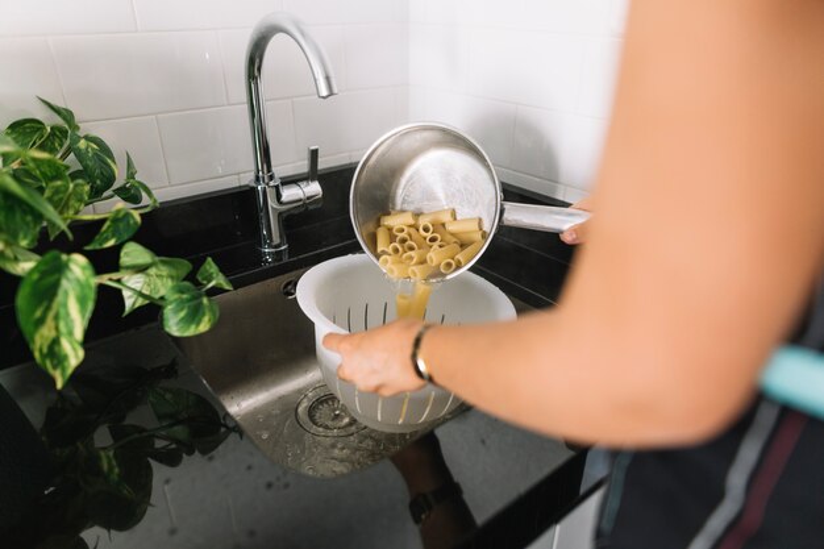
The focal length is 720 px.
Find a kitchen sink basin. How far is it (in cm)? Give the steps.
Pixel: (283, 385)
Edges: (217, 298), (362, 466)
Size in the image = √((362 − 217)² + (466 − 298)²) = 222 px
Physical size ≈ 27.3 cm
Distance from the camera = focal length × physical size / size in the image = 720 × 27.3 / 222 = 88.5 cm
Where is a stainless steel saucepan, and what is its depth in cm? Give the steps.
Pixel: (438, 186)
Edges: (357, 170), (589, 215)
Size in the image = √((589 − 357)² + (215 − 170)²) = 236 px
Physical size ≈ 27.2 cm
Distance from the camera = focal length × physical size / size in the image = 720 × 27.2 / 236 = 83.0 cm
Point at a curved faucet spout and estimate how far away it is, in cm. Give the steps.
Pixel: (259, 137)
Edges: (275, 250), (283, 13)
Size in the image = √((283 − 275)² + (250 − 13)²) = 237 px
Physical size ≈ 27.9 cm
Distance from the camera = focal length × physical size / size in the image = 720 × 27.9 / 237 = 84.8 cm
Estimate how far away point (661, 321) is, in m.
0.419
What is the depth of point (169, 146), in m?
0.879
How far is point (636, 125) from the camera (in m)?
0.420
